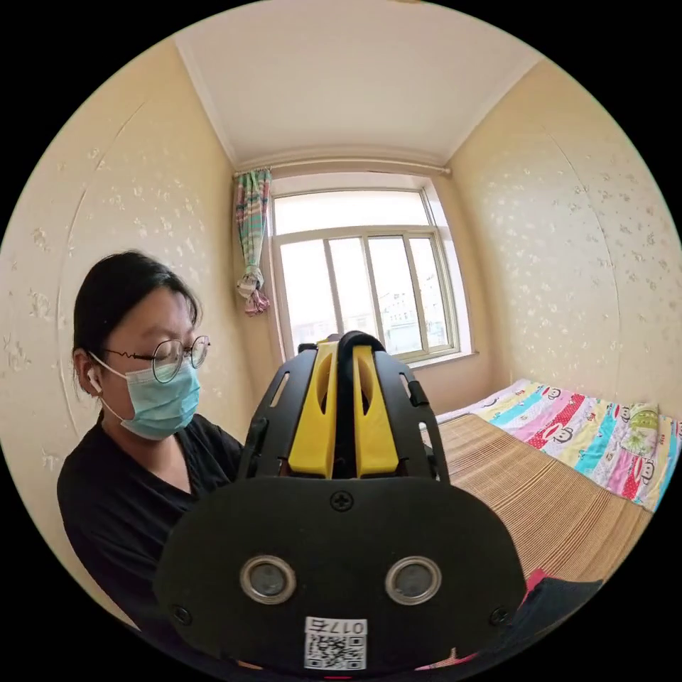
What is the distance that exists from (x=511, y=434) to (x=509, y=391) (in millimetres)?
606

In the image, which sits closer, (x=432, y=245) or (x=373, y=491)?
(x=373, y=491)

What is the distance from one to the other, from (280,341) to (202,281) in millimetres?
742

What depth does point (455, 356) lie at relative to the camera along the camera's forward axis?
1.67 meters

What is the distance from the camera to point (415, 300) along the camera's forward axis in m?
1.81

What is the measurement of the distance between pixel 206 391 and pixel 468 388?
2.10 meters

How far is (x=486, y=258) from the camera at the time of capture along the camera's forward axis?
1.53 meters

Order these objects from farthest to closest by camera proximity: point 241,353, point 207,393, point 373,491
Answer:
point 241,353, point 207,393, point 373,491

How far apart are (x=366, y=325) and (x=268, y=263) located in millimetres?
999

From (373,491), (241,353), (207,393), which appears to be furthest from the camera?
(241,353)

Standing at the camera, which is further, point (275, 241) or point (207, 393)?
point (275, 241)

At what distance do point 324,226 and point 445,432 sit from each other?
6.446ft

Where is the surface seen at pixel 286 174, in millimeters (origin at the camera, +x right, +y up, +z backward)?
(-500, 1584, -1343)

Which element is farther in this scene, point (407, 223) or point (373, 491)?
point (407, 223)

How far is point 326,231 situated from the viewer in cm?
167.6

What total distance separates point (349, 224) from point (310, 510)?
2.09m

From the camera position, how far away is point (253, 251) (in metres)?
1.31

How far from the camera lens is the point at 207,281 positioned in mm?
1010

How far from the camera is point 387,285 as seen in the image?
1778 millimetres

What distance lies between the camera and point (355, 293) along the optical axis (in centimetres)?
174.9

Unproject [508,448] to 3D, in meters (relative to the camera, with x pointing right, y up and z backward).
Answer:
(0.843, -0.499, -0.721)

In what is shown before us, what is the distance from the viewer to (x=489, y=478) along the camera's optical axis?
0.61 m

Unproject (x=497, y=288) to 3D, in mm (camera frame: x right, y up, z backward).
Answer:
(1479, 585, -1494)
